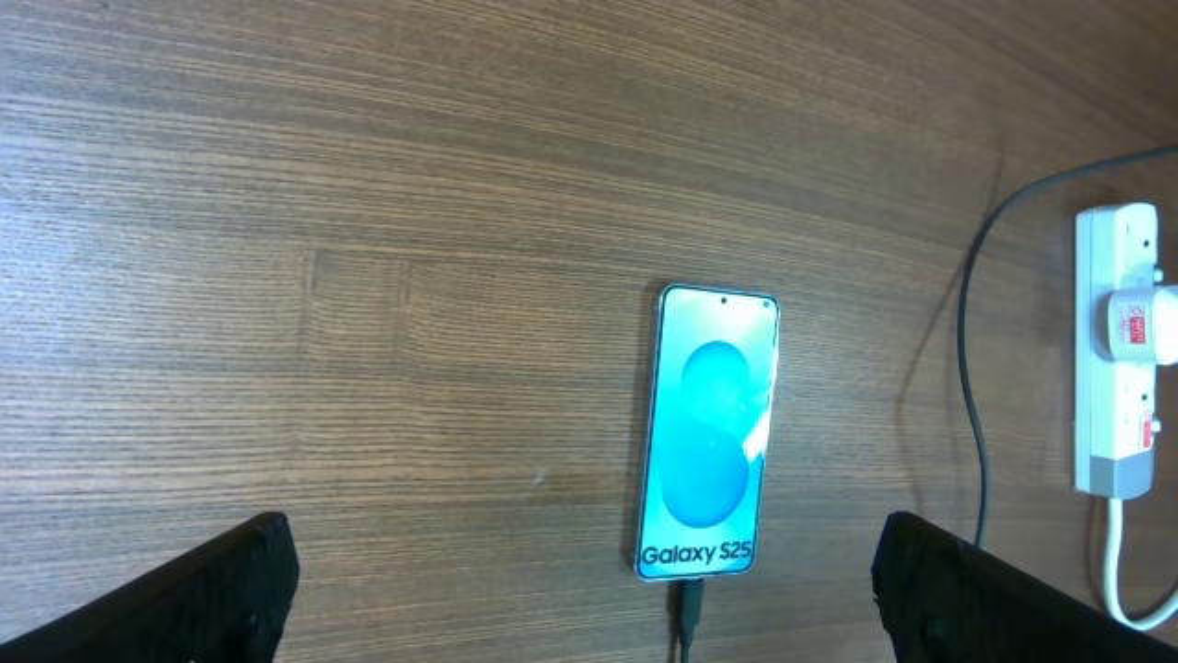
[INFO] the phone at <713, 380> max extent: 14.6 centimetres
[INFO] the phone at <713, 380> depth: 30.1 centimetres
